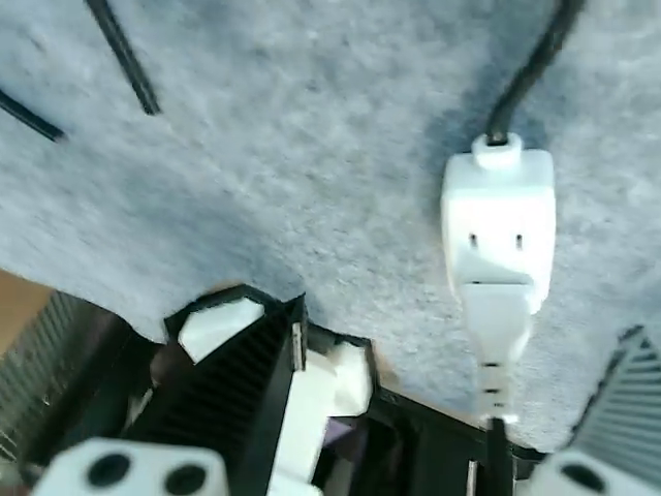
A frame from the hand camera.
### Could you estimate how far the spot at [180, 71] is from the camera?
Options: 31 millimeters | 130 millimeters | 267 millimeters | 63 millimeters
130 millimeters

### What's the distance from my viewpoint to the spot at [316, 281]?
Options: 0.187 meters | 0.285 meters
0.187 meters

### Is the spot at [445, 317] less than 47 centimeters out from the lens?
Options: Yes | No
Yes

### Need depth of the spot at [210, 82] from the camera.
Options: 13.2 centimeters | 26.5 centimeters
13.2 centimeters

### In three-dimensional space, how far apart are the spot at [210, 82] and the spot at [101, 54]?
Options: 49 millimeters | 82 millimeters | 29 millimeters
29 millimeters

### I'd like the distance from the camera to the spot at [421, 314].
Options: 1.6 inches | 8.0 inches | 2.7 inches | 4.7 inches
8.0 inches

